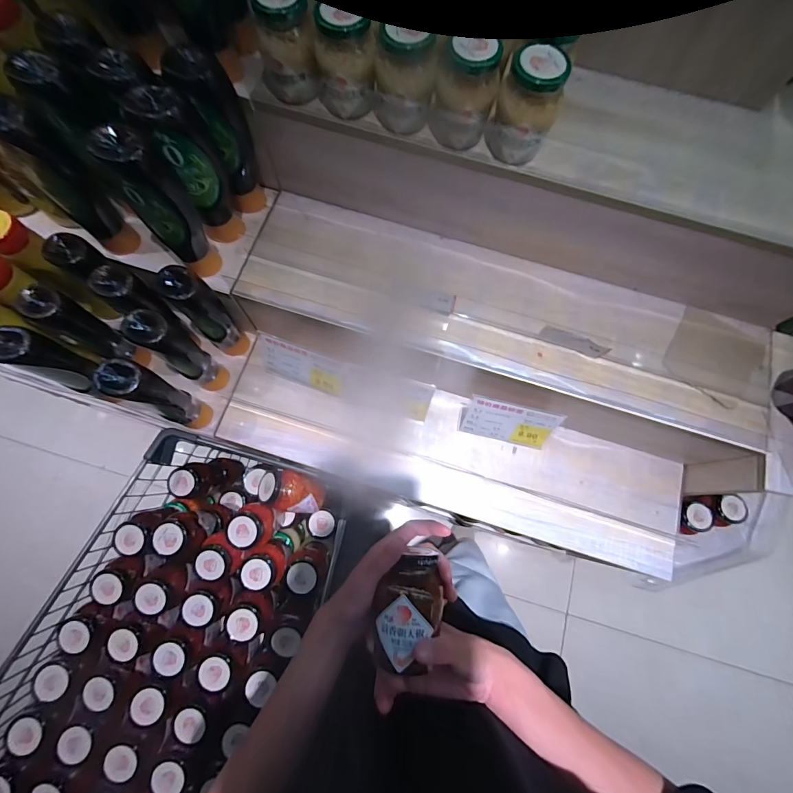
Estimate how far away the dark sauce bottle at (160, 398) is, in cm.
58.2
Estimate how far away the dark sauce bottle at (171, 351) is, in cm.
60.1
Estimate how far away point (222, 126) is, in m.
0.494
